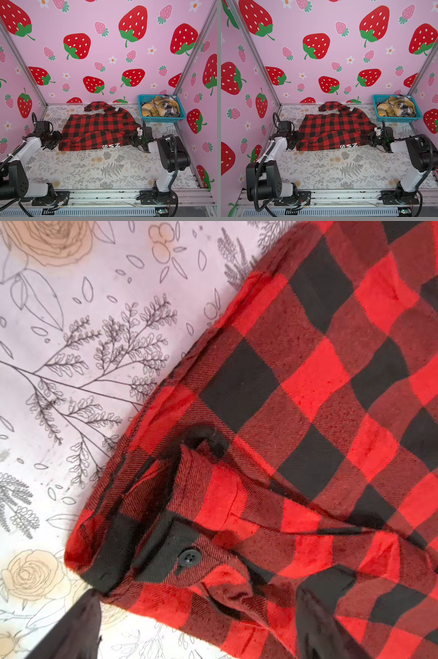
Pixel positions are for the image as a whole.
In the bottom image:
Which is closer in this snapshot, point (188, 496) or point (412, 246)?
point (188, 496)

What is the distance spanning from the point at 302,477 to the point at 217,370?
0.323ft

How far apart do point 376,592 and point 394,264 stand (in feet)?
0.749

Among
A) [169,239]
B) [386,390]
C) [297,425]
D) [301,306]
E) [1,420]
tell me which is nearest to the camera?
[1,420]

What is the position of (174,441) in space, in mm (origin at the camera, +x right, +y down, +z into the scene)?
(-26, 1, 157)

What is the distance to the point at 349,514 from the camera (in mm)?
231

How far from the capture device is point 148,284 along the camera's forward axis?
0.466 ft

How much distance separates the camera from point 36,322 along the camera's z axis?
0.401ft

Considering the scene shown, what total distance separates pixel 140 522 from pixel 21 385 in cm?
8.4

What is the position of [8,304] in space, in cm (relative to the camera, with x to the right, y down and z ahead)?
(-9.2, -5.5, 11.7)

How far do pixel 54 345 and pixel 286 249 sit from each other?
13.9 cm

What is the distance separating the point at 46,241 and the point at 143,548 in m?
0.139

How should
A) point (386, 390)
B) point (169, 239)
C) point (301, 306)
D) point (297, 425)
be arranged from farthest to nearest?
1. point (386, 390)
2. point (297, 425)
3. point (301, 306)
4. point (169, 239)

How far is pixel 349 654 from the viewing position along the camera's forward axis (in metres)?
0.067

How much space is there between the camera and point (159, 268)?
0.470 ft

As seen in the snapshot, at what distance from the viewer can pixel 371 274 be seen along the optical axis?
0.626 feet

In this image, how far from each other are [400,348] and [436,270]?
0.180 feet

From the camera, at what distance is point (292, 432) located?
0.637 ft

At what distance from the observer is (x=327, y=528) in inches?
8.48

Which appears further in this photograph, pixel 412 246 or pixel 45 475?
pixel 412 246

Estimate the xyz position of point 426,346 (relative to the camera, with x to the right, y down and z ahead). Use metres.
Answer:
(0.154, -0.065, 0.221)

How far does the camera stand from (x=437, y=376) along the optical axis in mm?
233
